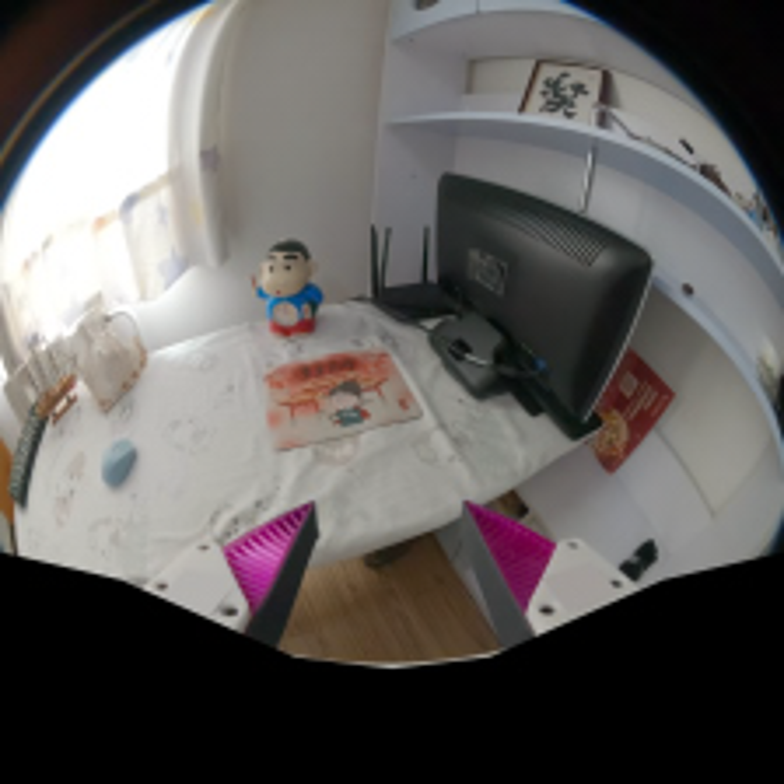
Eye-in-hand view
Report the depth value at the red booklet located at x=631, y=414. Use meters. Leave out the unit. 0.534
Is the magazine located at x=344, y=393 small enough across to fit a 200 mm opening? No.
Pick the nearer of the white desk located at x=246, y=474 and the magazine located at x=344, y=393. white desk
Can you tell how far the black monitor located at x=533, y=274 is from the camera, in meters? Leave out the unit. 0.412
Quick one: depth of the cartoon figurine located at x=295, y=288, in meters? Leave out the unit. 0.581
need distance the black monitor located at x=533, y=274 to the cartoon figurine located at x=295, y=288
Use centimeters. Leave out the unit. 44.9
